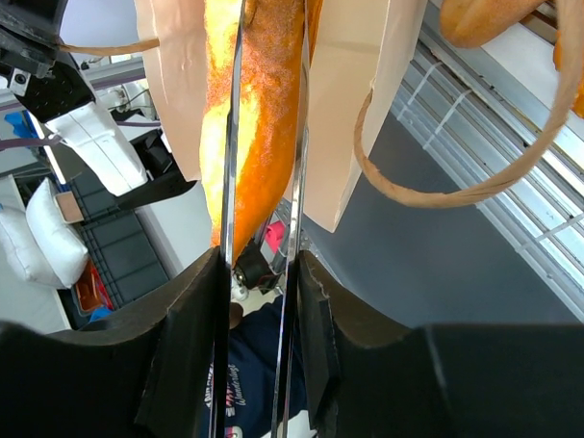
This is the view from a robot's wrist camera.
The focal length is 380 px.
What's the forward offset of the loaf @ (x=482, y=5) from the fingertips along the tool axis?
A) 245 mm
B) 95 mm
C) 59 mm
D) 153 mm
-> A)
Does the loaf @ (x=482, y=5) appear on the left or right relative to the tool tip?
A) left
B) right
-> B)
